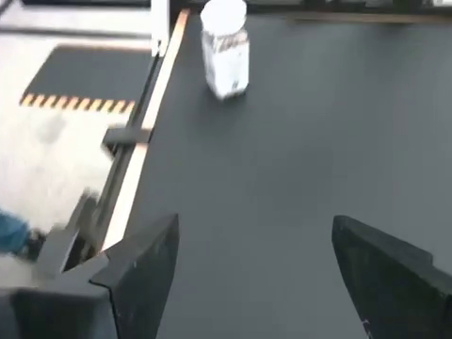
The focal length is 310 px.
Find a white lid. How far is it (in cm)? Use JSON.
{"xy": [228, 14], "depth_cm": 31.5}
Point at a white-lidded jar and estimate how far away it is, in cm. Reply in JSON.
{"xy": [225, 42], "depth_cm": 32.4}
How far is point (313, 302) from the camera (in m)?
0.267
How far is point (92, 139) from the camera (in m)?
1.407
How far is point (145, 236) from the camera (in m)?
0.081
